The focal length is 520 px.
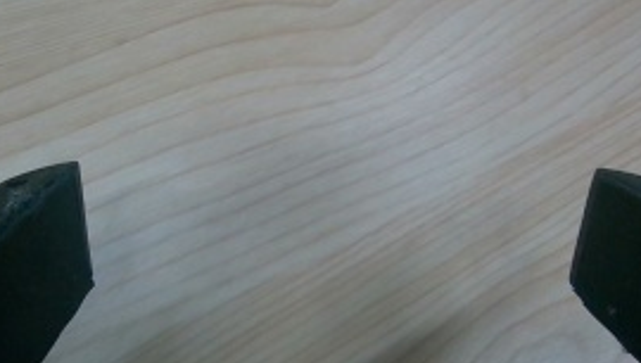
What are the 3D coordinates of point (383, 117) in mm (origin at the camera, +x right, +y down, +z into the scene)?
(18, -19, 151)

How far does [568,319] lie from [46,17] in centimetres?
17.0

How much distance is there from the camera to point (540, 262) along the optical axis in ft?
0.45

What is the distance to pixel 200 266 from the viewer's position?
0.408 ft

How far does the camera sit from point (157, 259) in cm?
12.4

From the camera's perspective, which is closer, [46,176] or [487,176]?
[46,176]

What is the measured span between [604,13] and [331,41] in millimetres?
96

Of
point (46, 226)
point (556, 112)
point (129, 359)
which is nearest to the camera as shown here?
point (46, 226)

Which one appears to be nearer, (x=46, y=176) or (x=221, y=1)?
(x=46, y=176)

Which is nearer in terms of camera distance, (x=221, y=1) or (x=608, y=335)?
(x=608, y=335)

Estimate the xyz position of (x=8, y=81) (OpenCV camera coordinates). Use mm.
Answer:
(-90, -29, 141)

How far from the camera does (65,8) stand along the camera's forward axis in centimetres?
15.6

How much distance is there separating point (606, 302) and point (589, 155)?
78 millimetres

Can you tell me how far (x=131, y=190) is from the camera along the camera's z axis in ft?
0.43

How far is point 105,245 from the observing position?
12.4 centimetres

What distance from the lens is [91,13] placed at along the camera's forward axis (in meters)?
0.16

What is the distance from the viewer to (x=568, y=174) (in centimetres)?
14.9

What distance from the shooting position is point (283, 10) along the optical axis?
0.541 feet

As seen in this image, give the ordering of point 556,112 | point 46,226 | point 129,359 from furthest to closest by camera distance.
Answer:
1. point 556,112
2. point 129,359
3. point 46,226

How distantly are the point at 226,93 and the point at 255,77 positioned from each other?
1.0 centimetres

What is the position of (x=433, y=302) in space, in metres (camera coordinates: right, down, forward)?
(0.027, 0.029, 0.128)

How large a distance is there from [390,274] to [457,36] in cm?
8.4

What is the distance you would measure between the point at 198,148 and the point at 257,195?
22 millimetres
